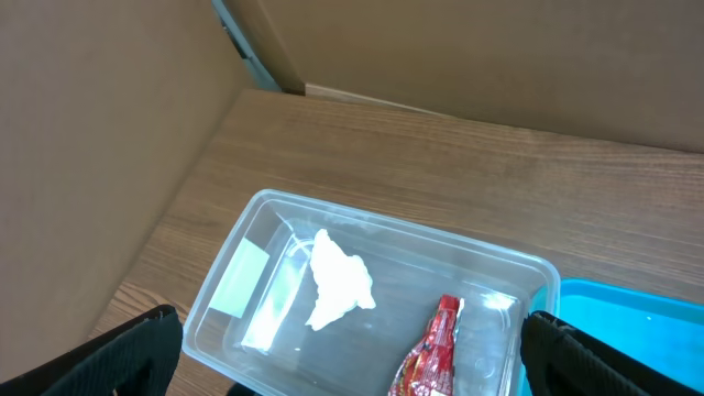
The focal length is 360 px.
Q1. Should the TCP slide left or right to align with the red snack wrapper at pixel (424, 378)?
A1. right

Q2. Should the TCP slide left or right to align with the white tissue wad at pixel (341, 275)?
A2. left

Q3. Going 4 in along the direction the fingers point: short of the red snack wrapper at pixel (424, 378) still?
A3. yes

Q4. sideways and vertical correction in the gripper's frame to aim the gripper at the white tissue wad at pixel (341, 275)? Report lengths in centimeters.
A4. 1.2 cm left and 17.6 cm down

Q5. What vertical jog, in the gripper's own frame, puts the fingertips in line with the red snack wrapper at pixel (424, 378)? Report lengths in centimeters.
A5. 23.5 cm down

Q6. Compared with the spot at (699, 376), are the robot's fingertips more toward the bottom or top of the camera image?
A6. top

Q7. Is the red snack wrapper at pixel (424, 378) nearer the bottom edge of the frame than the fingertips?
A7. yes

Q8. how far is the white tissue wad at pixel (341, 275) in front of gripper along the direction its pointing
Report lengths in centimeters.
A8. approx. 24.6 cm

